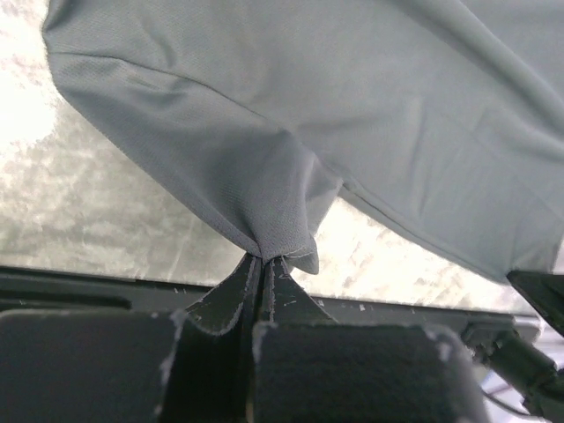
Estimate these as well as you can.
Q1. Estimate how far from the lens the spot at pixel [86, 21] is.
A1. ~6.3 inches

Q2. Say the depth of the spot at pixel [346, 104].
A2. ~9.4 inches

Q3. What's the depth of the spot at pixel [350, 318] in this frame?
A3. ~13.2 inches

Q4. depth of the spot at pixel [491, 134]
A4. ~12.4 inches

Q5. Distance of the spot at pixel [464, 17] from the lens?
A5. ~9.6 inches

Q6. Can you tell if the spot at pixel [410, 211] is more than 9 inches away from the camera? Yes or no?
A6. yes

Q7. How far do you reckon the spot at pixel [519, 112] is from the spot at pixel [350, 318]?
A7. ~9.8 inches

